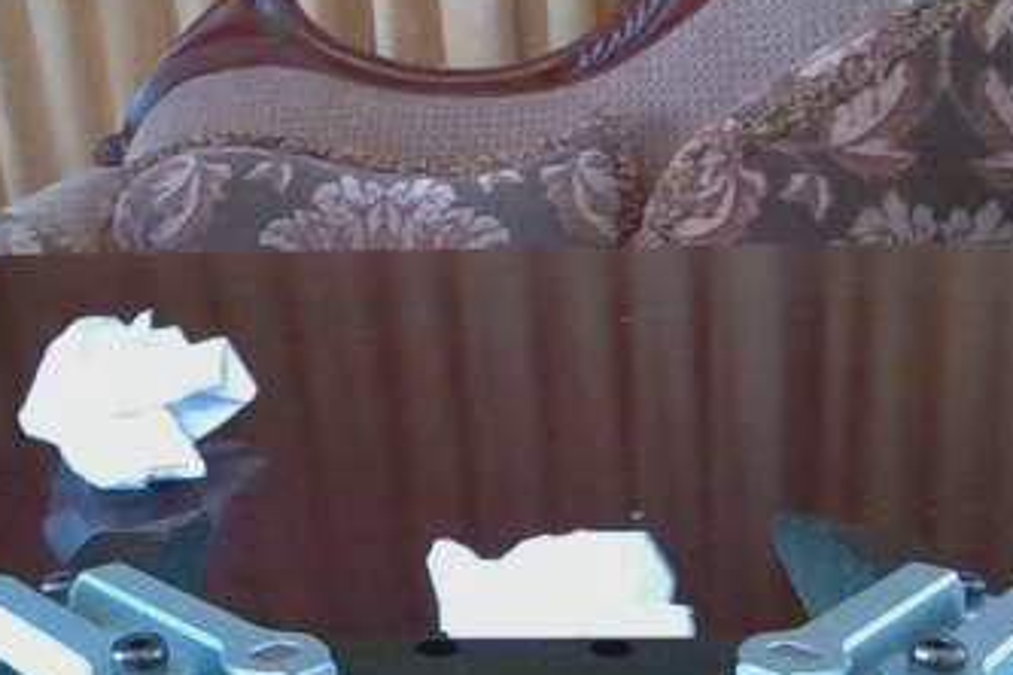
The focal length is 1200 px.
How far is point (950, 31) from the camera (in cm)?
129.1
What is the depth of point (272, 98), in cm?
172.0
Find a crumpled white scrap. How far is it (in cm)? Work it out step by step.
Location: (135, 399)
Edge pixels: (52, 344), (201, 439)
Size in the image = √((201 − 52)² + (439 − 344)²) = 177 px
Real size ≈ 5.5 cm
Distance = focal length × real size / size in the image = 1200 × 5.5 / 177 = 37.3 cm
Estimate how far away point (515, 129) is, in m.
1.624
